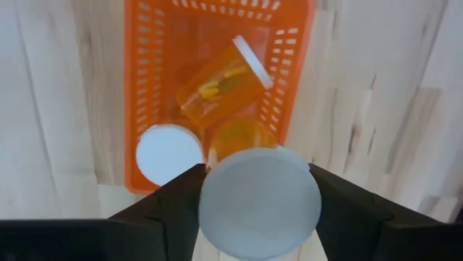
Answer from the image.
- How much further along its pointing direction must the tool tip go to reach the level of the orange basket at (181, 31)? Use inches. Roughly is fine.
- 4 inches
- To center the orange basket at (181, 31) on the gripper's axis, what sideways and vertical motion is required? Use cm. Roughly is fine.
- 5 centimeters to the left, then 7 centimeters up
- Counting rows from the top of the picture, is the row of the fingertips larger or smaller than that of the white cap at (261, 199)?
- smaller
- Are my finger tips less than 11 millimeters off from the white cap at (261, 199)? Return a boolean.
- false
